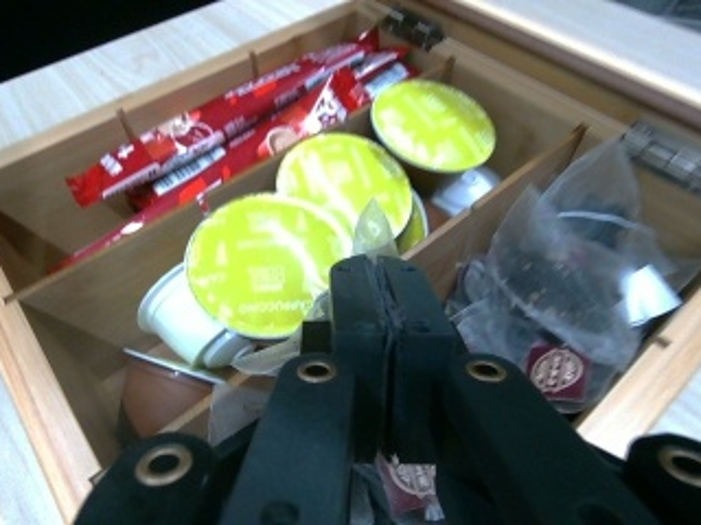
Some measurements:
Please report the distance between the lens and pixel <467, 342>. Answer in millimeters. Answer: approx. 174 mm
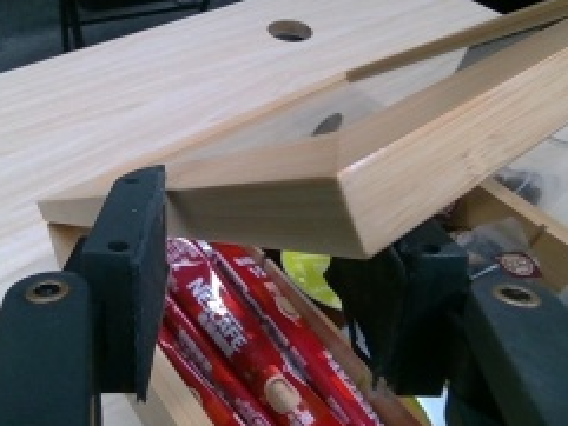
Please report the distance between the lens and pixel <331, 198>. Answer in millimeters. Answer: approx. 75 mm
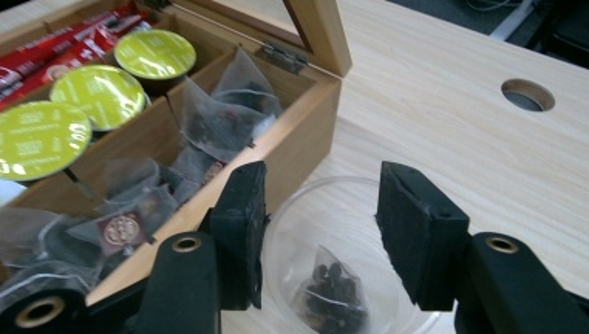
Please report the distance between the lens and pixel <40, 42>. Answer in millimeters. Answer: approx. 229 mm
